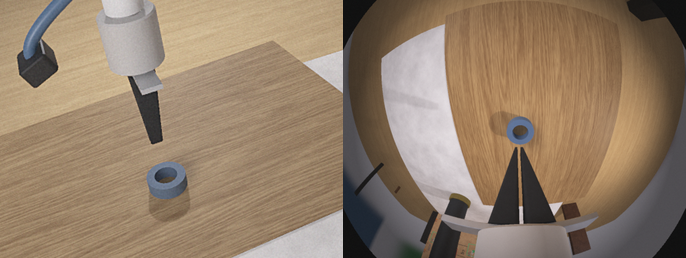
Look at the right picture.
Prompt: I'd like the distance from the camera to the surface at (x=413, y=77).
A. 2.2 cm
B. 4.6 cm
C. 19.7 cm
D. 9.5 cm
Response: C

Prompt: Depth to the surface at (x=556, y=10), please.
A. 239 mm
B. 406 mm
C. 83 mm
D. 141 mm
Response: D

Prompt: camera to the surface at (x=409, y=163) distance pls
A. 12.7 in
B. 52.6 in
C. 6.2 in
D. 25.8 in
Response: A

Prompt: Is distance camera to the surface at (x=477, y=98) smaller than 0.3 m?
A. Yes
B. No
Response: A

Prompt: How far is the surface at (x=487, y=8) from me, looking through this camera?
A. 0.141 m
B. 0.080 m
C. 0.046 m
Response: A

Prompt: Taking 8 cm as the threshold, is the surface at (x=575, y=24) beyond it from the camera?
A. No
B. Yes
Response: B

